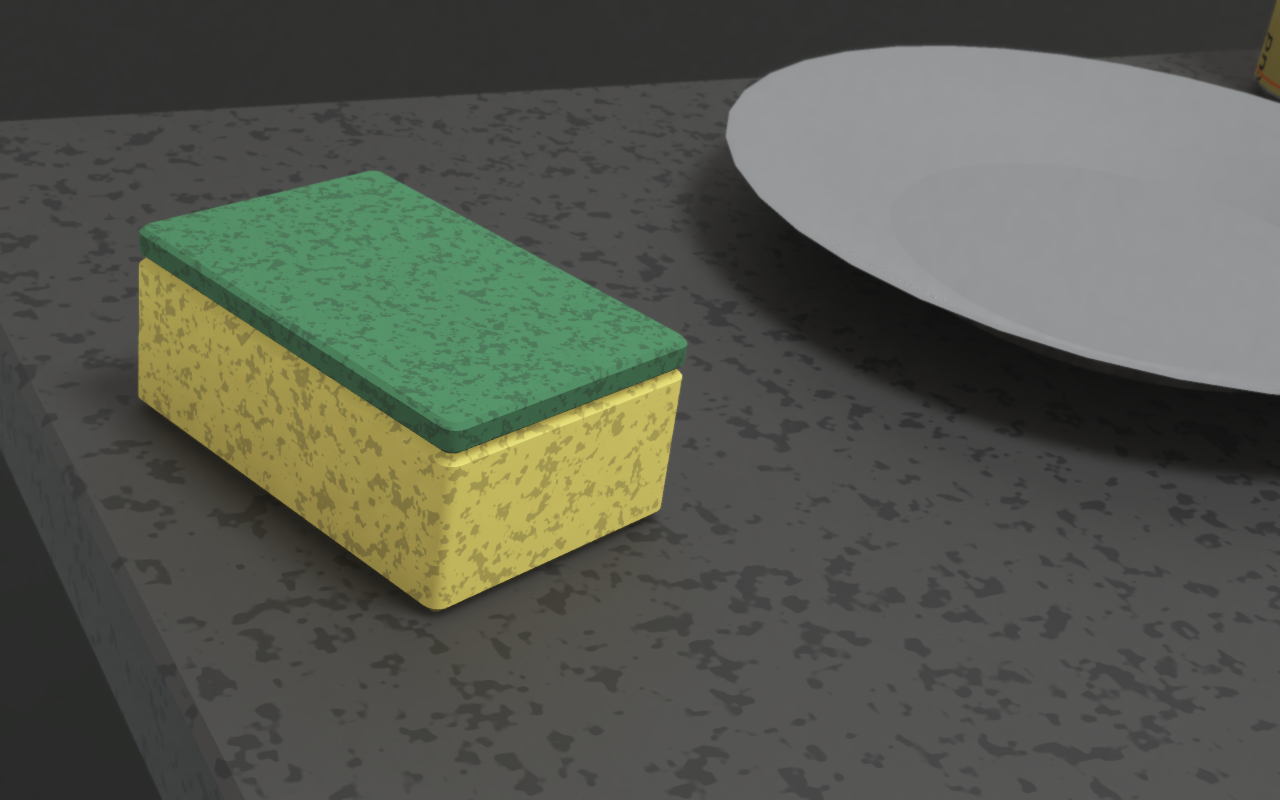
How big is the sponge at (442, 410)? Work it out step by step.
Real size ≈ 10.9 cm
Opposite edges: (139, 246), (641, 518)
Apparent size = √((641 - 139)² + (518 - 246)²) = 571 px
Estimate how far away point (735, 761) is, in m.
0.304
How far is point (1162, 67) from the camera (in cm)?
67.9
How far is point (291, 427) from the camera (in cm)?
33.9
